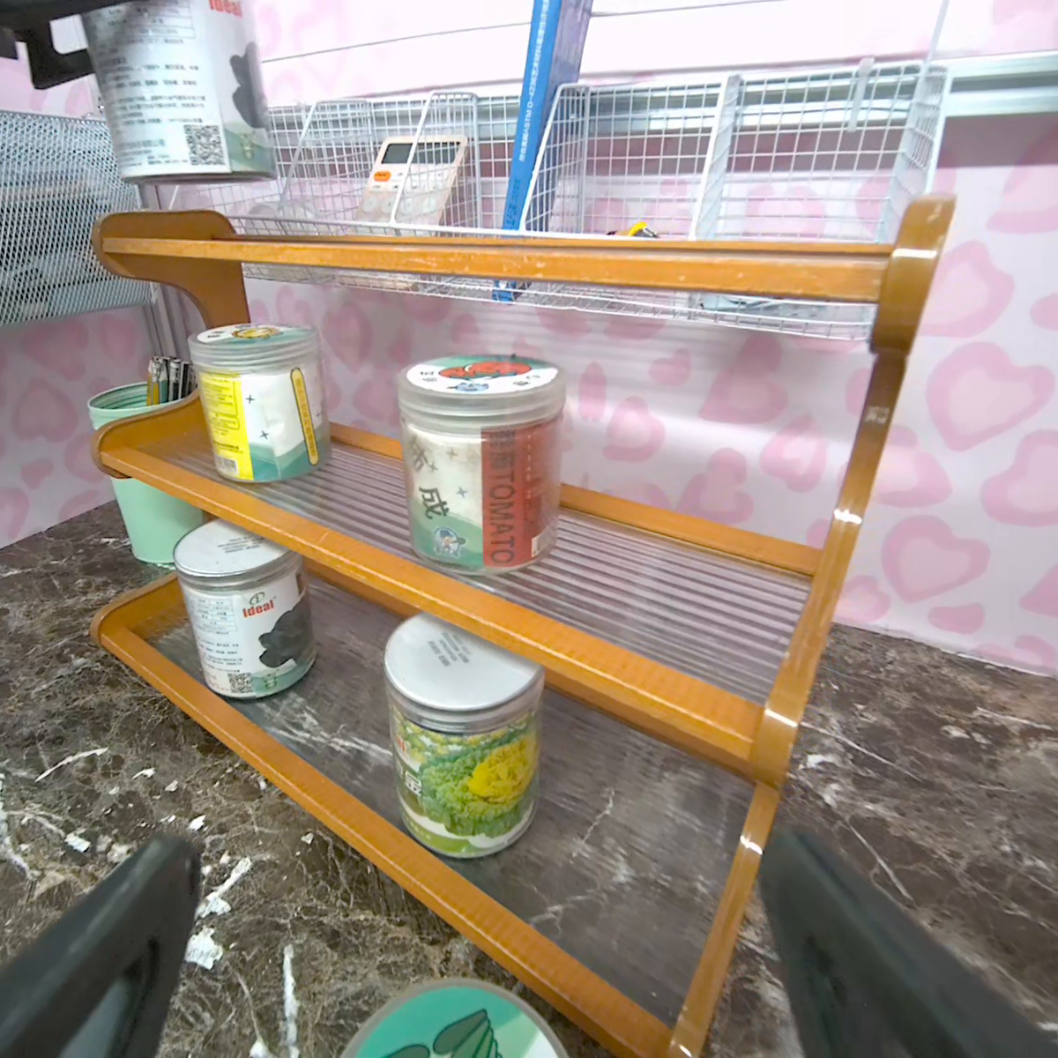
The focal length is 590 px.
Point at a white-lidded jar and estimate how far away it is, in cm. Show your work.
Position in the image: (463, 692)
Endpoints: (393, 733), (538, 742)
Size in the image = √((538 - 393)² + (742 - 733)²) = 145 px
Actual size ≈ 7.5 cm
Depth = focal length · actual size / size in the image = 590 · 7.5 / 145 = 30.5 cm
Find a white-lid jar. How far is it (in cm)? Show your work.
Position in the image: (257, 361)
Endpoints: (204, 409), (322, 394)
Size in the image = √((322 - 204)² + (409 - 394)²) = 119 px
Actual size ≈ 7.7 cm
Depth = focal length · actual size / size in the image = 590 · 7.7 / 119 = 38.2 cm
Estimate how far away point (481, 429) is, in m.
0.269
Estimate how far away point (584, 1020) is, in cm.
25.6
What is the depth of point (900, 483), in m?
0.497
